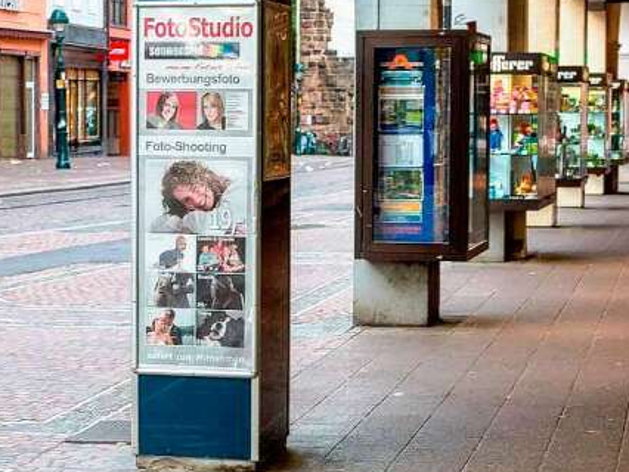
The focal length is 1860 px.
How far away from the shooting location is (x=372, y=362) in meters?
12.2

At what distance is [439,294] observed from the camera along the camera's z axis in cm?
1523

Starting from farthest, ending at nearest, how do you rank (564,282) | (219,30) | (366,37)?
(564,282) → (366,37) → (219,30)

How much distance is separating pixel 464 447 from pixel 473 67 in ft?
20.5

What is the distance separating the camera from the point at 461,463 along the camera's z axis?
28.1 feet

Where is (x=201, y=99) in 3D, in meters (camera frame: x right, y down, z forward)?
(-0.51, -0.62, 8.44)

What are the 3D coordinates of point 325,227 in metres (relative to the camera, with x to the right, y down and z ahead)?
(0.15, -0.11, 26.36)

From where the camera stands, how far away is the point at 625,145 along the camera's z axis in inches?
1628

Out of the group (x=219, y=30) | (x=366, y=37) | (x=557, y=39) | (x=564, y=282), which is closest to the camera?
(x=219, y=30)

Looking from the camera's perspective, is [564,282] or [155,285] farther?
[564,282]

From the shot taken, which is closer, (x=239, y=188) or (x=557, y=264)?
(x=239, y=188)

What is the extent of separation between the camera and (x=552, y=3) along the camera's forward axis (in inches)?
992

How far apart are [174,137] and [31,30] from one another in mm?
45149

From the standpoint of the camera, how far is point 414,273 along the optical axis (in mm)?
14266

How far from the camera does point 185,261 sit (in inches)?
336

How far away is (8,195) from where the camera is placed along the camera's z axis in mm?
34226

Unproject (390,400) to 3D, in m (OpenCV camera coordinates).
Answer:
(0.42, 0.92, 10.50)

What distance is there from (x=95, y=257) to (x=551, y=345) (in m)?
8.37

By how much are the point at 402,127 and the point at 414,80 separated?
0.37 metres

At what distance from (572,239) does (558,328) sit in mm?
10494

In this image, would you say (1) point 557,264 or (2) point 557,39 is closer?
(1) point 557,264

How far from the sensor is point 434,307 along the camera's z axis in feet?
47.8

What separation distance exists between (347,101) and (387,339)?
5484 cm
